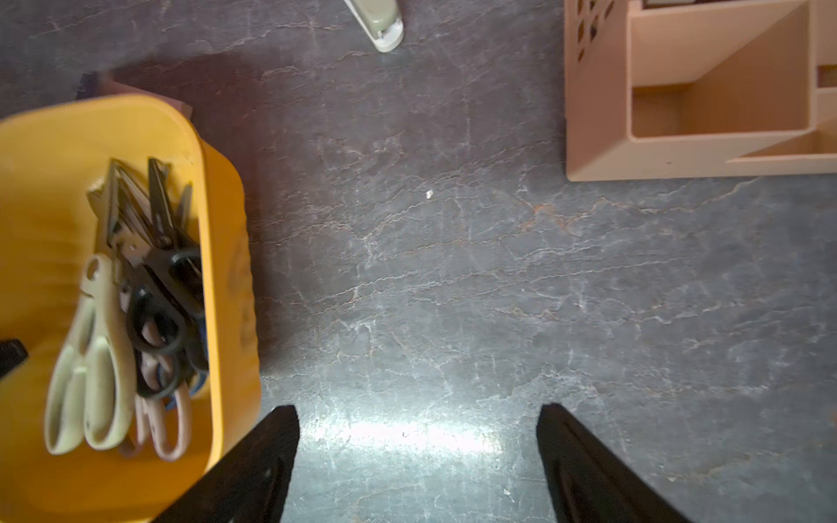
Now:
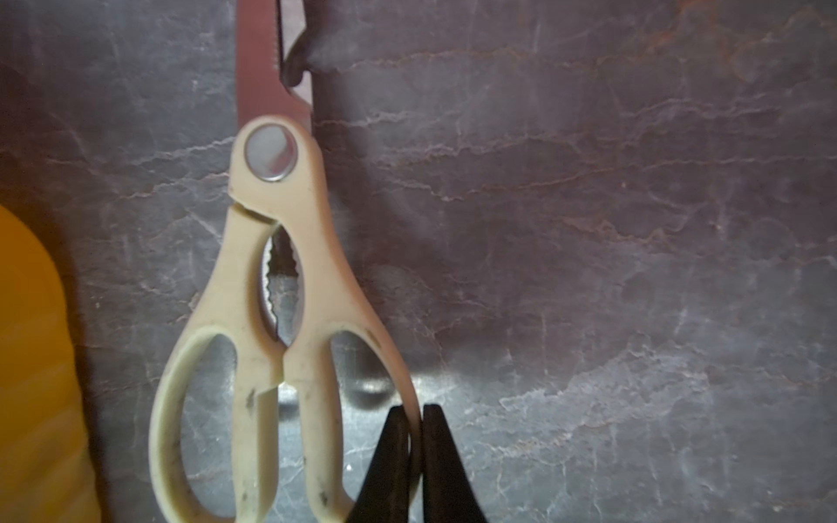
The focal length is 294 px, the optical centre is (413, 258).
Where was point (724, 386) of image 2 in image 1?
[608, 394]
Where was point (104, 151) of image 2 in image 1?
[308, 298]
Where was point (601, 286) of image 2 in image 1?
[520, 340]
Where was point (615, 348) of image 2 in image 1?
[534, 372]
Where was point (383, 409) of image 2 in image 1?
[419, 405]
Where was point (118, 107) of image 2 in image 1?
[313, 282]
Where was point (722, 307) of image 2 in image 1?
[594, 348]
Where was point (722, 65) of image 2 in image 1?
[562, 230]
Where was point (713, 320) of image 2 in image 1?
[590, 355]
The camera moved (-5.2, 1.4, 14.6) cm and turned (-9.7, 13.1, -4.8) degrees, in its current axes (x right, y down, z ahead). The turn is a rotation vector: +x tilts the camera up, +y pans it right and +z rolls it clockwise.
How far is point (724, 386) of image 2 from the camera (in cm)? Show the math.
In image 1: (608, 394)
Lens distortion: small, but non-square pixels can throw off triangulation
Estimated depth ≈ 13.4 cm
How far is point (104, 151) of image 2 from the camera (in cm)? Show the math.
In image 1: (308, 298)
Lens distortion: small
Without the rotation = (308, 298) rotated by (9.7, -13.1, 4.8) degrees = (224, 237)
Parallax in x = 224 - 104 = 120 px
Pixels from centre = 224 - 413 = -189 px
Depth = (focal length × move right - pixels from centre × move ahead) / parallax = (294 × (-5.2) - (-189) × 14.6) / 120 = (-1528.8 - (-2759.4)) / 120 = 1230.6 / 120 = 10.3 cm
